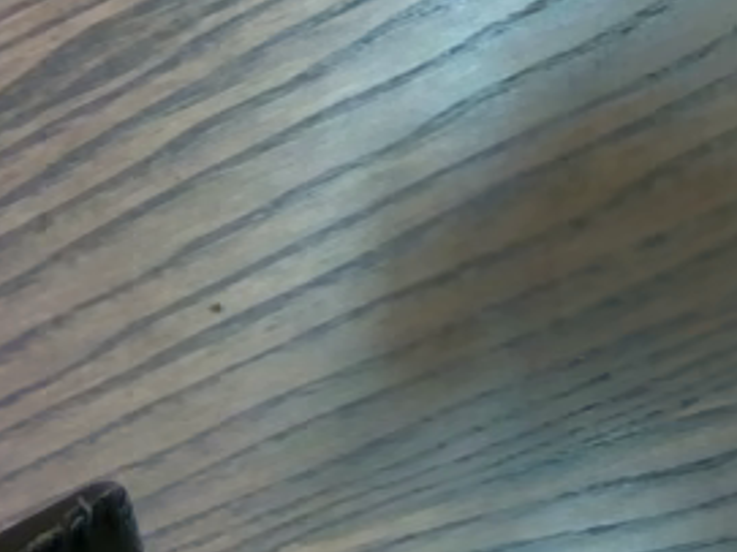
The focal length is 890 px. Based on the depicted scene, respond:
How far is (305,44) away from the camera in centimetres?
18.5

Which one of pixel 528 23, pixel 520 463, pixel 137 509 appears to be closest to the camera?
pixel 528 23

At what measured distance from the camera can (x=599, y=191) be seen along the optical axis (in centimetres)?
17.6

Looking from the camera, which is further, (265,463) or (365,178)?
(265,463)

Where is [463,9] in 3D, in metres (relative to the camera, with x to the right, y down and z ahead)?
(0.019, -0.054, 0.175)

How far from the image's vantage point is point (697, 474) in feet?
0.601

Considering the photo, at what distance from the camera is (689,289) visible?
0.175 meters

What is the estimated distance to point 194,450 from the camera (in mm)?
212

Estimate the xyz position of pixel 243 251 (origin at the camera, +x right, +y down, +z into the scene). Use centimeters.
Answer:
(-2.5, -0.6, 19.9)

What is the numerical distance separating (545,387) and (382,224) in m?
0.049

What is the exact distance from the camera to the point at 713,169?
0.553ft

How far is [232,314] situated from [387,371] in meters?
0.036

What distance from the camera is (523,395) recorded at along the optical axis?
18.9cm

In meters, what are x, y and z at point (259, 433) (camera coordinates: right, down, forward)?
(-0.022, 0.034, 0.207)

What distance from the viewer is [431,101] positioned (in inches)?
7.13

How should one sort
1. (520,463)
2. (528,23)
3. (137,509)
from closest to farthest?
(528,23) < (520,463) < (137,509)

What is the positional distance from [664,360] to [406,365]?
0.182 feet

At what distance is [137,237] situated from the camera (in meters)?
0.204

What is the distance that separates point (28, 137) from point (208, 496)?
0.087m

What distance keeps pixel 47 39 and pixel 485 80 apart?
93 millimetres

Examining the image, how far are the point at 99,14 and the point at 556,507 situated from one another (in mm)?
143

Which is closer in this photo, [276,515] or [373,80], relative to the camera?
[373,80]
